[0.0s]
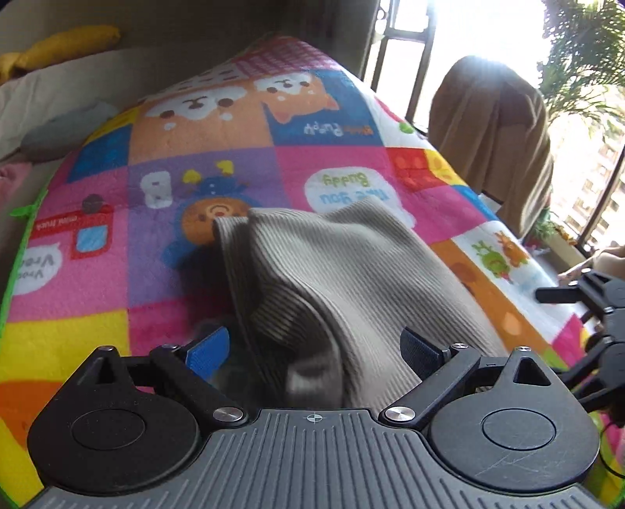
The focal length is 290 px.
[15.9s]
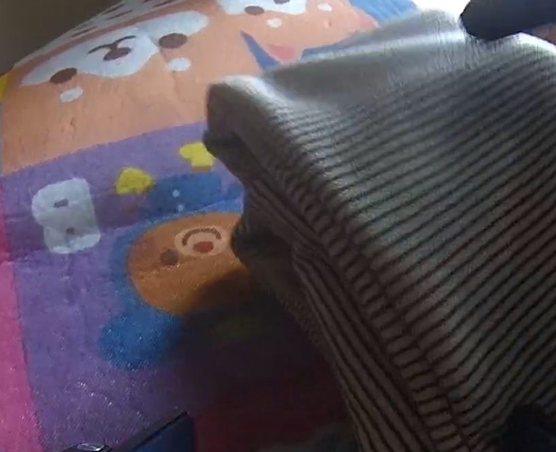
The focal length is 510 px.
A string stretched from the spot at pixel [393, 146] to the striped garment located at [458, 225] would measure 1.2 inches.
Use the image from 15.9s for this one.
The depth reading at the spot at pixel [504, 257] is 5.4 inches.
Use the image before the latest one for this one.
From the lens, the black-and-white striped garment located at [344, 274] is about 9.1 inches away.
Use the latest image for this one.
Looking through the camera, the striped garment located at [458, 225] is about 5.5 inches away.
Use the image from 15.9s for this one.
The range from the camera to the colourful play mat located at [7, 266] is 10.1 inches.
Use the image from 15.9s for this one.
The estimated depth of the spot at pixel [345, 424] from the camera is 6.7 inches.
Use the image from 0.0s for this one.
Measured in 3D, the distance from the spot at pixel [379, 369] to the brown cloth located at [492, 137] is 42.5 inches.
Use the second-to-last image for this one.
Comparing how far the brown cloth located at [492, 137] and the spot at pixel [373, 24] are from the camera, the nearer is the spot at pixel [373, 24].
